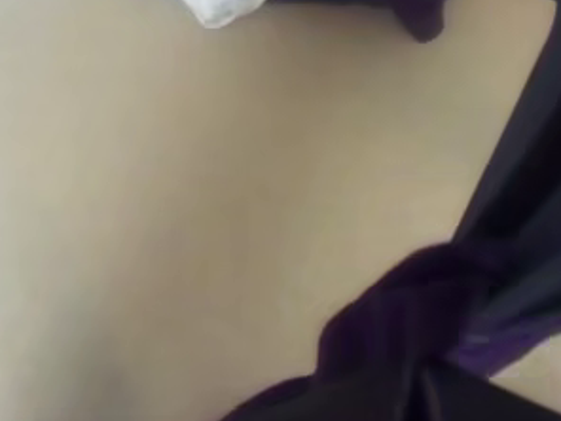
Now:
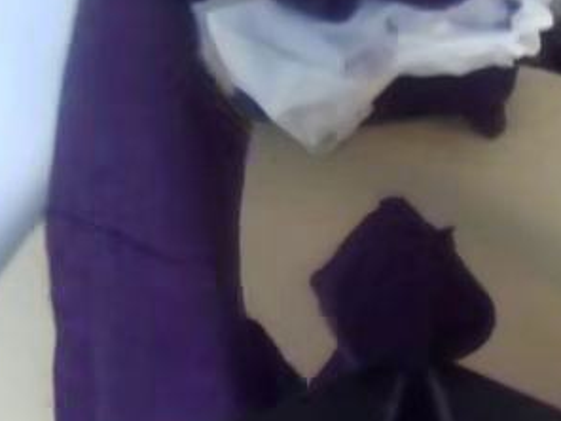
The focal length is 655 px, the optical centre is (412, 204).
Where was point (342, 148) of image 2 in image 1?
[239, 23]
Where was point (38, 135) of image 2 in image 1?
out of view
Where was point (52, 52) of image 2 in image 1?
out of view
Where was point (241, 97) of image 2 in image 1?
out of view
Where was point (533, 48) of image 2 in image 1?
out of view
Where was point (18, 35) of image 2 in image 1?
out of view
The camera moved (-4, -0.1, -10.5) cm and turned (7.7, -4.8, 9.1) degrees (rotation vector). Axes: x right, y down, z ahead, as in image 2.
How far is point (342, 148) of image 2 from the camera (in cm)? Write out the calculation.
In image 1: (239, 23)
Lens distortion: too large to triangulate
Depth ≈ 60.3 cm
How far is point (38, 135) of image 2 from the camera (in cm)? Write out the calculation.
In image 1: out of view, so can't triangulate
Depth ≈ 61.0 cm
